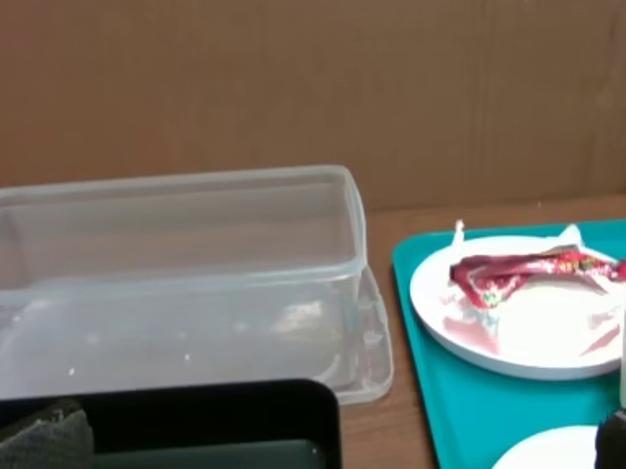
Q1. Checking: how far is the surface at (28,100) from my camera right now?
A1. About 59.4 cm

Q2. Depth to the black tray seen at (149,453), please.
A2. About 32.5 cm

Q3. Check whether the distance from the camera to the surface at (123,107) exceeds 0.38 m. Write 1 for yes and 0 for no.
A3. 1

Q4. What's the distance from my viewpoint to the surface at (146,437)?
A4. About 32.4 cm

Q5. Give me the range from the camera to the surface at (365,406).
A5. About 34.8 cm

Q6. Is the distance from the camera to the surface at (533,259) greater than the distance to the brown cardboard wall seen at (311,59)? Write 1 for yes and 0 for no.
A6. 0

